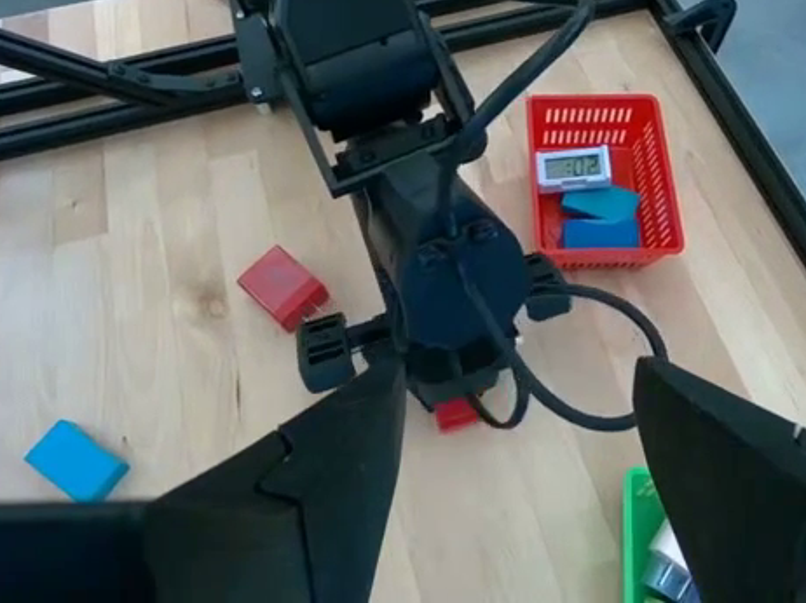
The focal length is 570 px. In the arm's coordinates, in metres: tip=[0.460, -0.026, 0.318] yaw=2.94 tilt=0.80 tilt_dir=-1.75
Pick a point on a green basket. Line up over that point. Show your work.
Green basket: at (644, 516)
Spot straight below the gripper: (499, 505)
Error right in the picture ≈ 0.099 m
Error up in the picture ≈ -0.008 m
Picture right, in the arm's axes = (cos(yaw), sin(yaw)) = (cos(2.94), sin(2.94)) = (-0.980, 0.200)
Picture up, in the arm's axes = (-sin(yaw), cos(yaw)) = (-0.200, -0.980)
Move = error right × picture right + error up × picture up = 0.099 × (-0.980, 0.200) + (-0.008) × (-0.200, -0.980) = (-0.095, 0.028) m
New position = tip + move = (0.460, -0.026) + (-0.095, 0.028) = (0.365, 0.002) m
Length of the move = √((-0.095)² + 0.028²) = 0.099 m
Lined up before moving (within 0.02 m)? 0.099 ≥ 0.02, so no
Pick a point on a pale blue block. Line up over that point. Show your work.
Pale blue block: at (82, 469)
Spot straight below the gripper: (499, 505)
Error right in the picture ≈ -0.298 m
Error up in the picture ≈ 0.020 m
Picture right, in the arm's axes = (cos(yaw), sin(yaw)) = (cos(2.94), sin(2.94)) = (-0.980, 0.200)
Picture up, in the arm's axes = (-sin(yaw), cos(yaw)) = (-0.200, -0.980)
Move = error right × picture right + error up × picture up = -0.298 × (-0.980, 0.200) + 0.020 × (-0.200, -0.980) = (0.288, -0.079) m
New position = tip + move = (0.460, -0.026) + (0.288, -0.079) = (0.748, -0.105) m
Length of the move = √(0.288² + (-0.079)²) = 0.299 m
Lined up before moving (within 0.02 m)? 0.299 ≥ 0.02, so no
